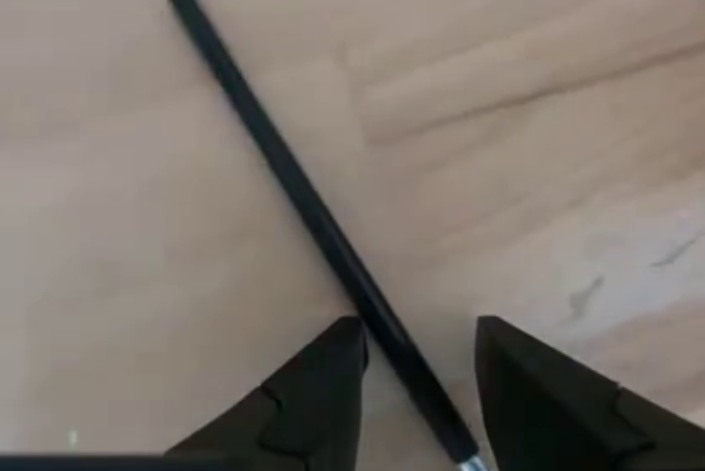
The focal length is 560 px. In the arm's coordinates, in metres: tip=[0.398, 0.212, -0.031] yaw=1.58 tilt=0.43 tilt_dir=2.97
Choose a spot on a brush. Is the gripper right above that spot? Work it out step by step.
Brush: at (316, 226)
Going straight down, the gripper lands at: (412, 339)
Error right in the image ≈ -0.019 m
Error up in the image ≈ 0.022 m
Image right, in the arm's axes = (cos(yaw), sin(yaw)) = (cos(1.58), sin(1.58)) = (-0.009, 1.000)
Image up, in the arm's axes = (-sin(yaw), cos(yaw)) = (-1.000, -0.009)
Move = error right × image right + error up × image up = -0.019 × (-0.009, 1.000) + 0.022 × (-1.000, -0.009) = (-0.022, -0.019) m
Goal = tip + move = (0.398, 0.212) + (-0.022, -0.019) = (0.376, 0.193) m
Distance to move = √((-0.022)² + (-0.019)²) = 0.029 m
Lined up (within 0.02 m)? 0.029 ≥ 0.02, so no
